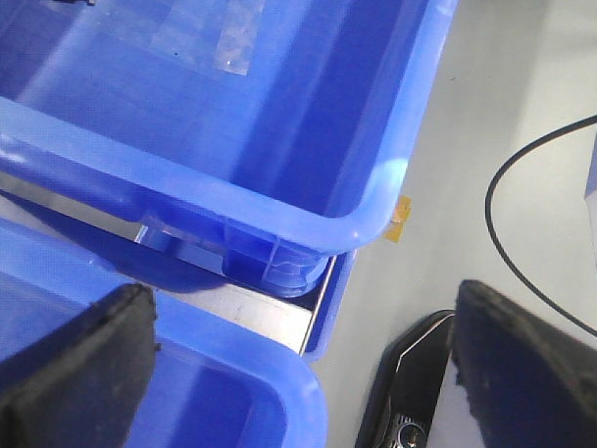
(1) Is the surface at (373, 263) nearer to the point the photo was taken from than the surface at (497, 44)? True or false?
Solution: true
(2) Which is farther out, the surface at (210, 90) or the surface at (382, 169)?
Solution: surface at (210, 90)
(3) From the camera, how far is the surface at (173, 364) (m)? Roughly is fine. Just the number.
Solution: 0.36
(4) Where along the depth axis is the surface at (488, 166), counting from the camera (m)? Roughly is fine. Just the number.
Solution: 1.31
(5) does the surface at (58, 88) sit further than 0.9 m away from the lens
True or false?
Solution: false
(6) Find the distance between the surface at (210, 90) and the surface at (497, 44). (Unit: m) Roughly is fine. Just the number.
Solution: 1.27
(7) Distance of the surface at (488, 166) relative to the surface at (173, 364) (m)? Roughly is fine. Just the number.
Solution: 1.15
